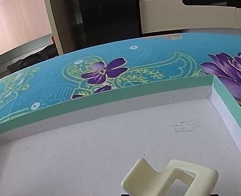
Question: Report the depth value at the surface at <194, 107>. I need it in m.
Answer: Estimated at 0.206 metres.

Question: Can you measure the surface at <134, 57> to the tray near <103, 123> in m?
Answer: Approximately 0.134 metres.

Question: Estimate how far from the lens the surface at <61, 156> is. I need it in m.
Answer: Approximately 0.190 metres.

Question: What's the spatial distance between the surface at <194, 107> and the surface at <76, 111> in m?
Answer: Close to 0.128 metres.

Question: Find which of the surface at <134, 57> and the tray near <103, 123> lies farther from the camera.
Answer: The surface at <134, 57>, by depth.

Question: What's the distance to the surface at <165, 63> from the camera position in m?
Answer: Depth: 0.280 metres.

